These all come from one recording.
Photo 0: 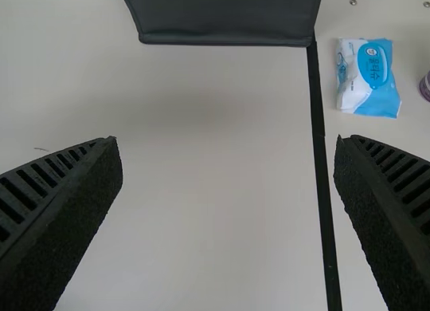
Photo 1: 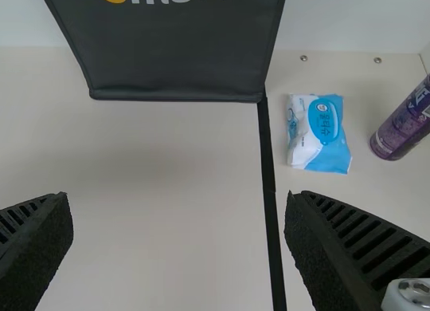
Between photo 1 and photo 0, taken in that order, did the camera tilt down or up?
down

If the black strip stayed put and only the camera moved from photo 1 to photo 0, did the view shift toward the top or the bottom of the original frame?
the bottom

